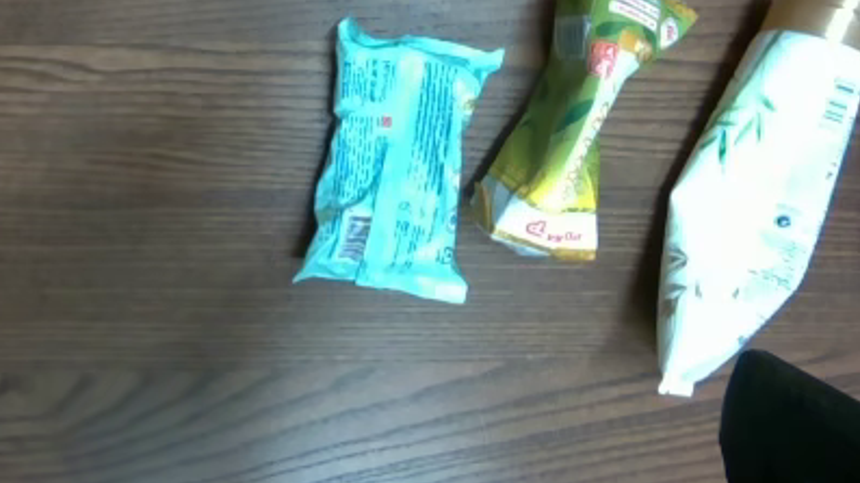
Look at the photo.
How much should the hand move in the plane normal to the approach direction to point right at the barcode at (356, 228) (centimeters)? 0.7 to the right; 11.0 down
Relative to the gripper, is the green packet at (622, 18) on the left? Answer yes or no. no
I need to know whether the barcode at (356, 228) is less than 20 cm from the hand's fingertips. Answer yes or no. no
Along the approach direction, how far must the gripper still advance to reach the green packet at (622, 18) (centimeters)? 21.8
